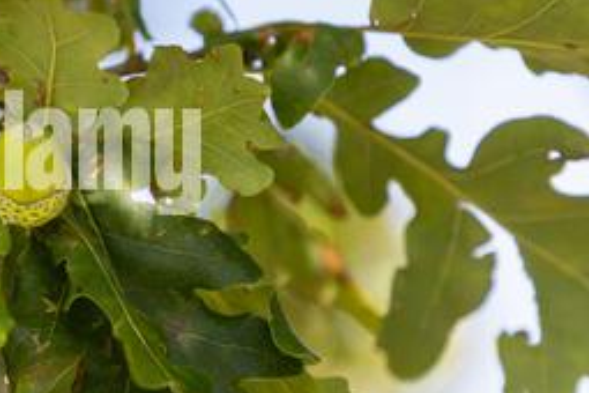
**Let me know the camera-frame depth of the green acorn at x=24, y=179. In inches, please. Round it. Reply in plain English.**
The green acorn at x=24, y=179 has a depth from the camera of 19 in.

